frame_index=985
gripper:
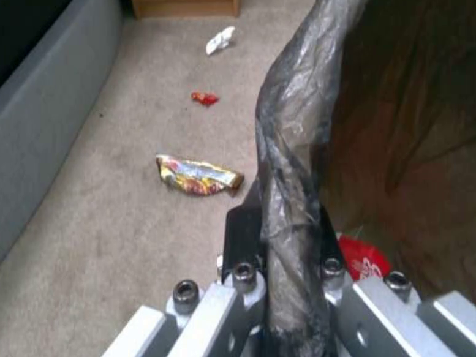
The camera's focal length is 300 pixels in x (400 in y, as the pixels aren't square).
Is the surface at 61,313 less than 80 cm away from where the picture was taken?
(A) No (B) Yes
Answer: B
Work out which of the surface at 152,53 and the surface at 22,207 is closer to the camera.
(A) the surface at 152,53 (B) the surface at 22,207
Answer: B
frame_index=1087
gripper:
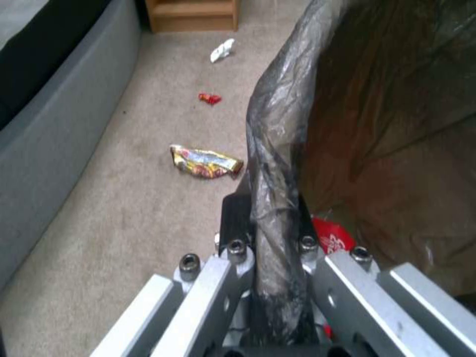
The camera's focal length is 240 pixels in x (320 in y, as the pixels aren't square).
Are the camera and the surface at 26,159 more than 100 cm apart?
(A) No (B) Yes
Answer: A
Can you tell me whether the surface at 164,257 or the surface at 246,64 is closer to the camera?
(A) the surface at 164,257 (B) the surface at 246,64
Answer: A
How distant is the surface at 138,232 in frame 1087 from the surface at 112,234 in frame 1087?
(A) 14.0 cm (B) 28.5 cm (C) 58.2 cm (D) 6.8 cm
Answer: D
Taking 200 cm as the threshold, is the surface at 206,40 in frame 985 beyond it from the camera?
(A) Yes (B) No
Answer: B
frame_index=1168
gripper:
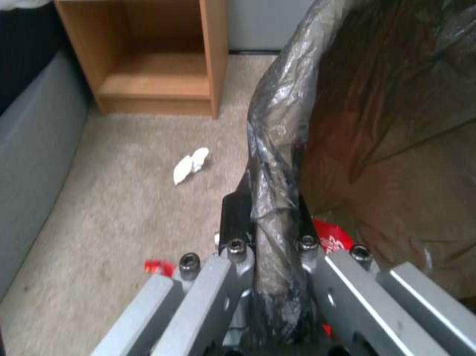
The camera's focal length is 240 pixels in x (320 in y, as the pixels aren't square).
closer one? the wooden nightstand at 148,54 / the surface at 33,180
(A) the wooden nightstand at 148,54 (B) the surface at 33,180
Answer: B
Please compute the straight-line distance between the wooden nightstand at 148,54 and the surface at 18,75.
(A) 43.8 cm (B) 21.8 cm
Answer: A
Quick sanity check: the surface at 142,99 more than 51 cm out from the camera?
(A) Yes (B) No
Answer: A
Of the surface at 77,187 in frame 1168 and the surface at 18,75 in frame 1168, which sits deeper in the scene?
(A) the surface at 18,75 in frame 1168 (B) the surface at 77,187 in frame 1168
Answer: B
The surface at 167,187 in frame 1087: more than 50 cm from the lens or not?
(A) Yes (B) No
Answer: A
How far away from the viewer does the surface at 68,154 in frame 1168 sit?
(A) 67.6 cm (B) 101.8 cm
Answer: A
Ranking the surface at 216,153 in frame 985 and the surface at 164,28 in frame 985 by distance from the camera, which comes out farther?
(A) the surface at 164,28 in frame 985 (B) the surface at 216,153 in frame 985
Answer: A
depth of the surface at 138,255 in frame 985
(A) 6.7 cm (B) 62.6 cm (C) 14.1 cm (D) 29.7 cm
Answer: B
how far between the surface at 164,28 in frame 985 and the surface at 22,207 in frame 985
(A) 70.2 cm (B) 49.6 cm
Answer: A
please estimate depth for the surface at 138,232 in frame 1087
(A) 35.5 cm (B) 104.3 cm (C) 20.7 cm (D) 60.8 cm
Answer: D
